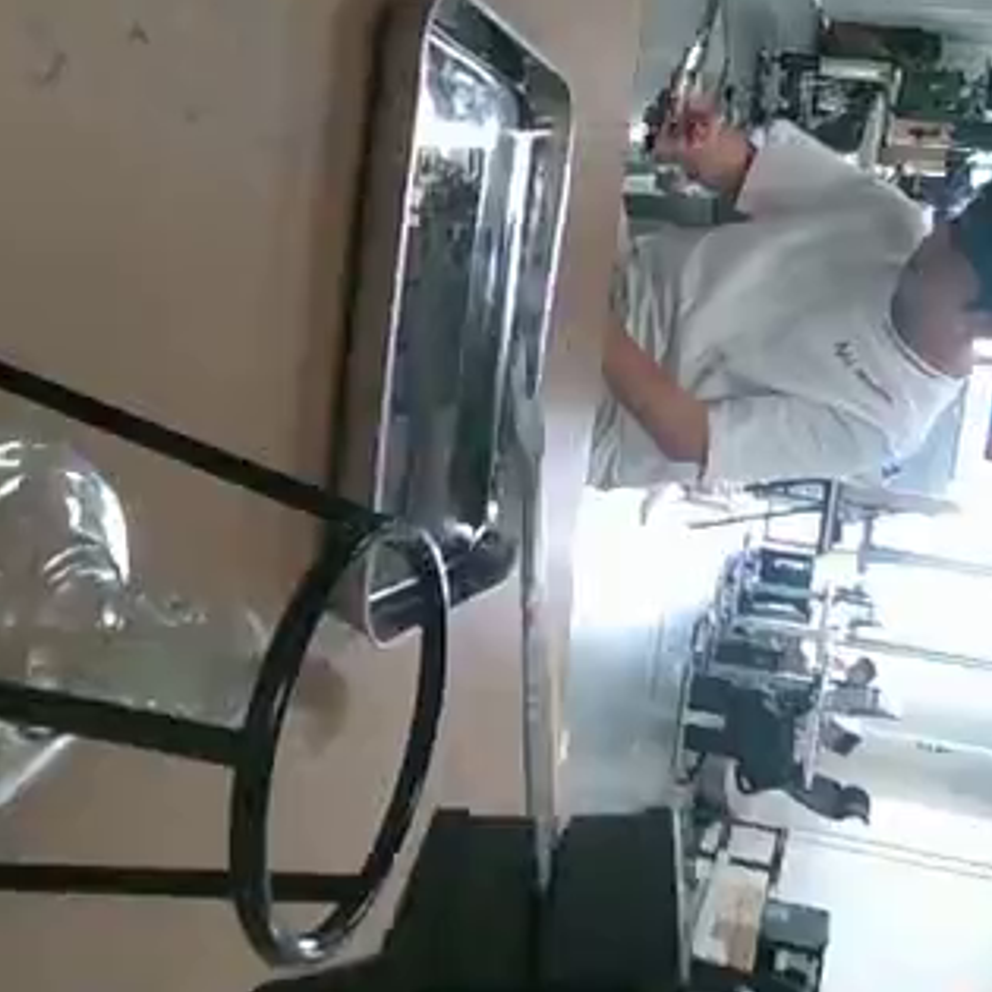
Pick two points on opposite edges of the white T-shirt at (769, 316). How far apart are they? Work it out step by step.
Actual size ≈ 47.1 cm
Edge pixels: (759, 147), (779, 477)
Size in pixels = √((779 − 759)² + (477 − 147)²) = 331 px
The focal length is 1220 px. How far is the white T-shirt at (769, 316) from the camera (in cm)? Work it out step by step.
Depth = focal length × actual size / size in pixels = 1220 × 47.1 / 331 = 173.6 cm
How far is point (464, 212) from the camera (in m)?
0.563
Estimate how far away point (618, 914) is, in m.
0.120
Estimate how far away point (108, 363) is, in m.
0.329
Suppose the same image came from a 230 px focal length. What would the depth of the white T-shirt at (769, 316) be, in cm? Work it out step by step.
Depth = focal length × actual size / size in pixels = 230 × 47.1 / 331 = 32.7 cm
